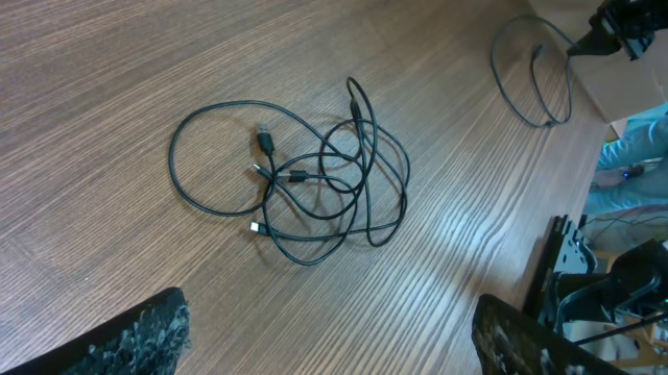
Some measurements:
- Compute the lateral displacement of the small plug at (265,141) from the center of the fingertips. Report lengths in centimetres. Answer in JSON. Positive means left.
- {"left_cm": 6.7}
- Advance the TCP 10 cm along its approach direction: would it remain short of the small plug at (265,141)? Answer in JSON.
- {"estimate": true}
